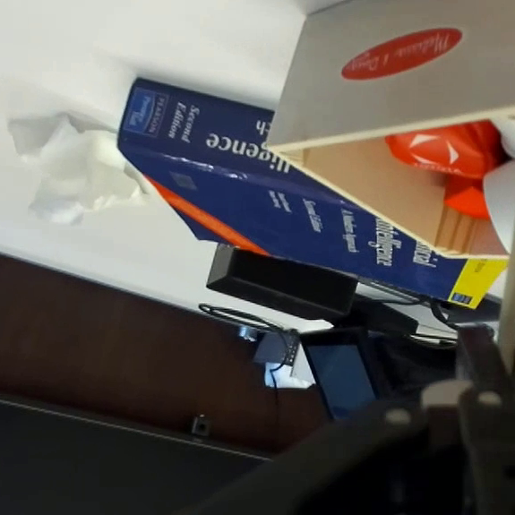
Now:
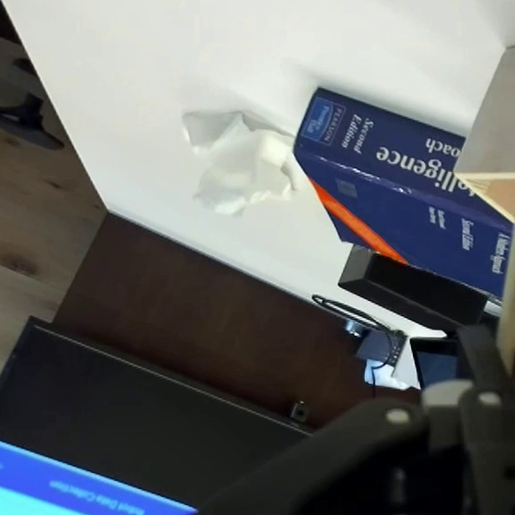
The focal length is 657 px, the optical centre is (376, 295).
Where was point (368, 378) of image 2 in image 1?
[269, 381]
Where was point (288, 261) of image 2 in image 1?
[164, 272]
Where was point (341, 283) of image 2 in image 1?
[209, 284]
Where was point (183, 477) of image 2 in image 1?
[82, 514]
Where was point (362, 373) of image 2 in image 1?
[262, 377]
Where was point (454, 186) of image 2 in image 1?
[289, 166]
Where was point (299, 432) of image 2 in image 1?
[206, 447]
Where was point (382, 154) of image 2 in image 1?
[213, 141]
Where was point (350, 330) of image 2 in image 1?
[244, 335]
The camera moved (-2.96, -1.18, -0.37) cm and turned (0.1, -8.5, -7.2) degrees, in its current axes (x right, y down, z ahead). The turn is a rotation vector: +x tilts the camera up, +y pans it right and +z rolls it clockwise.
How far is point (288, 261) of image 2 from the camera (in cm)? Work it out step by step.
In image 1: (164, 272)
Lens distortion: small
With the camera's turn undone = (164, 272) rotated by (-0.1, 8.5, 7.2) degrees = (271, 254)
Parallax in x = 271 - 288 = -17 px
Pixels from centre = 271 - 376 = -105 px
Depth = (focal length * move right - pixels from centre * move ahead) / parallax = (657 * (-2.96) - (-105) * (-0.37)) / (-17) = (-1944.72 - 38.85) / (-17) = -1983.57 / (-17) = 116.7 cm
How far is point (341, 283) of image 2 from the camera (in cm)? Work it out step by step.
In image 1: (209, 284)
Lens distortion: small
With the camera's turn undone = (209, 284) rotated by (-0.1, 8.5, 7.2) degrees = (312, 271)
Parallax in x = 312 - 341 = -29 px
Pixels from centre = 312 - 376 = -64 px
Depth = (focal length * move right - pixels from centre * move ahead) / parallax = (657 * (-2.96) - (-64) * (-0.37)) / (-29) = (-1944.72 - 23.68) / (-29) = -1968.4 / (-29) = 67.9 cm
